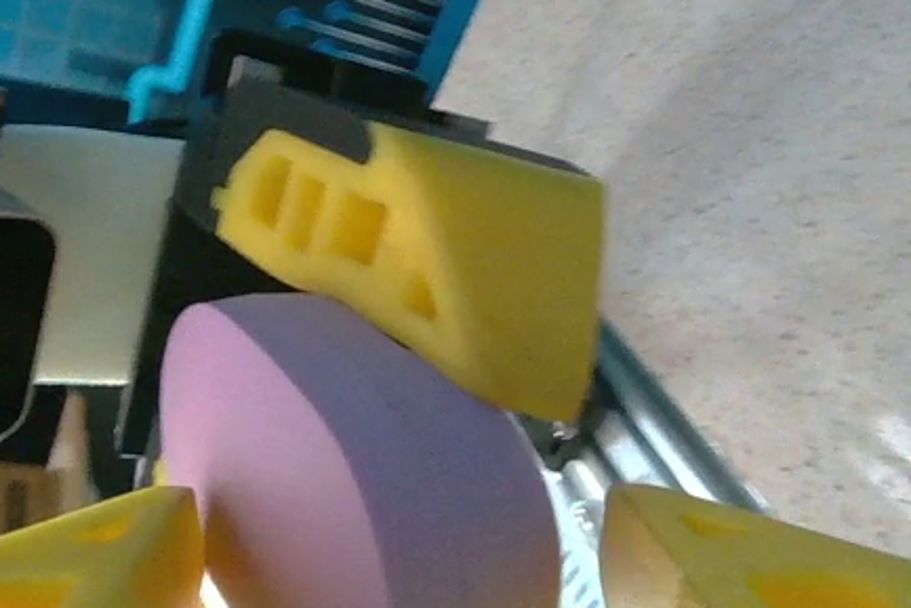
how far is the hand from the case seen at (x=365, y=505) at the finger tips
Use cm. 2.0
